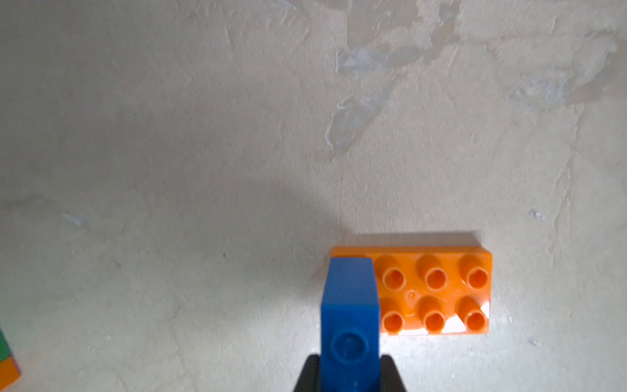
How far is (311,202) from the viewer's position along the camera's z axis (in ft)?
0.408

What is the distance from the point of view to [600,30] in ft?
0.348

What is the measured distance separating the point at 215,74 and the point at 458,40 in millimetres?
91

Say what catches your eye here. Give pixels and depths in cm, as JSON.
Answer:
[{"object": "blue brick", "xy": [351, 335], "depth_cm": 8.5}, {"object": "flat orange brick", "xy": [434, 295], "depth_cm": 12.0}]

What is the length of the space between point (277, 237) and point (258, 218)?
0.010 m

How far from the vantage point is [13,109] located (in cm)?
13.1

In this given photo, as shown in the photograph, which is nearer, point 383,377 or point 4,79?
point 383,377

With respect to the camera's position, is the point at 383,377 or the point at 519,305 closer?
the point at 383,377

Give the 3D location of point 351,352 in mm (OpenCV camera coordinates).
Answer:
(11, 39, 84)

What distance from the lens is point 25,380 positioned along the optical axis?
0.144 m

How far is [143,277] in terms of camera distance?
13.4cm

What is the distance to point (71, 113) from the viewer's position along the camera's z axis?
0.423ft

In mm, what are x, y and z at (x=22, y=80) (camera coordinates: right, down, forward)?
(-104, -39, 129)

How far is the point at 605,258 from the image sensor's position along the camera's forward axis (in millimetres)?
116

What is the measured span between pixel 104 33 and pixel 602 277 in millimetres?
213

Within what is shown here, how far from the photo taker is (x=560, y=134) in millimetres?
112

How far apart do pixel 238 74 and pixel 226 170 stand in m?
0.034
